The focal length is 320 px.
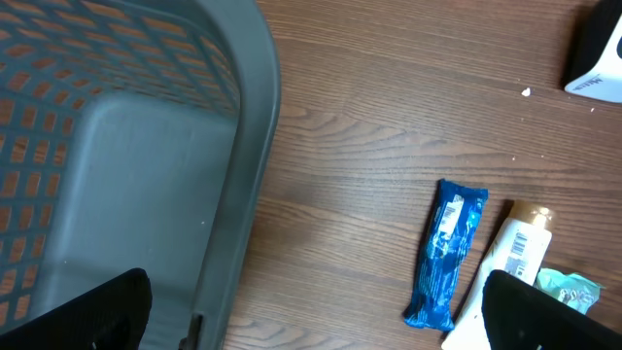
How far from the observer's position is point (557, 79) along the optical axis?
0.412 meters

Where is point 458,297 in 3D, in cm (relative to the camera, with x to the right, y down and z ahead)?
(19.1, 15.9, 41.0)

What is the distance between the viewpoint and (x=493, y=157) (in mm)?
412

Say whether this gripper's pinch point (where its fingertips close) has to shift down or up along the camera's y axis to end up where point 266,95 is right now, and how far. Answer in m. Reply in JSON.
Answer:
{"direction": "up", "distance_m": 0.067}

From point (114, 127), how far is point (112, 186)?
0.239 feet

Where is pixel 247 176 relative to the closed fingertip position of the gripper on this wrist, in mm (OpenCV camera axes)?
(-26, -34, 35)

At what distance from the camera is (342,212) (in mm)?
413

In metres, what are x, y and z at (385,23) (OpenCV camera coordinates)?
(0.096, -0.201, 0.415)

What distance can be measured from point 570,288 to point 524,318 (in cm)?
40.8

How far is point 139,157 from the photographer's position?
391mm

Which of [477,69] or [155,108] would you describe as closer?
[155,108]

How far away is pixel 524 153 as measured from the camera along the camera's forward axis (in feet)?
1.350

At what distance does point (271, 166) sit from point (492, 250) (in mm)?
301

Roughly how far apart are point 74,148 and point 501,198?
54.2 cm

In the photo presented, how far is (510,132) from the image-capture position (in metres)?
0.412

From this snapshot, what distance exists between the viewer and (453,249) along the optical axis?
380 mm

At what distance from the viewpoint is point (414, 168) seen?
413 mm

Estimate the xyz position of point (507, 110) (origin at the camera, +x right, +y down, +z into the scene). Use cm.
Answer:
(25.7, -8.7, 41.2)

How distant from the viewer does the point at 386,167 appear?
413 mm

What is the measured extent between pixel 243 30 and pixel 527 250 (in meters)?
0.391

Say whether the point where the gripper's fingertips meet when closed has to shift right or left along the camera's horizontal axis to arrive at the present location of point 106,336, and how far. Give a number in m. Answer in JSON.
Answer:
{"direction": "left", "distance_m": 0.050}

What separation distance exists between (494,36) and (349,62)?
0.639ft

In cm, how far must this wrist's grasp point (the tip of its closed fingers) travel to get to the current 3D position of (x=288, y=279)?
33.5
